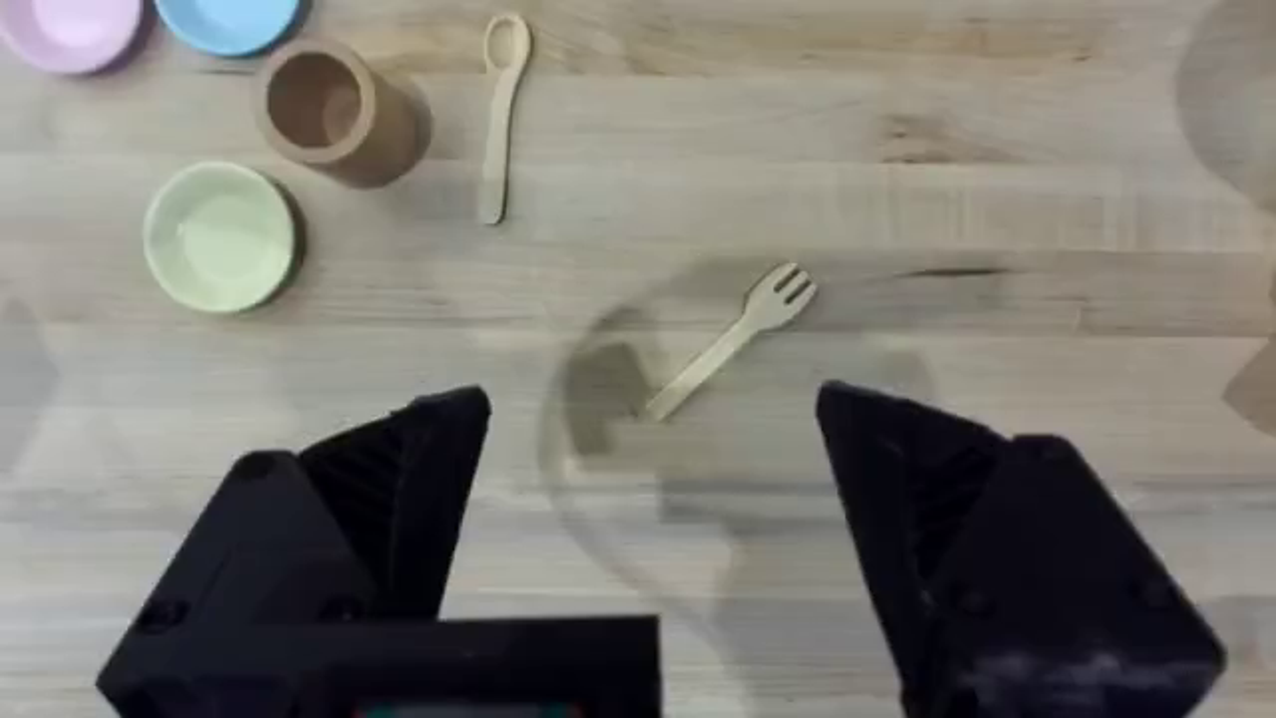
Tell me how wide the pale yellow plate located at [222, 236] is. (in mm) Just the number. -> 82
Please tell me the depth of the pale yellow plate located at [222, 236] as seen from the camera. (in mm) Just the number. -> 391
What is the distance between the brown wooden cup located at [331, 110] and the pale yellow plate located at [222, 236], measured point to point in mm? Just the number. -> 94
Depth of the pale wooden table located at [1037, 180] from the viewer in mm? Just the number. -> 390
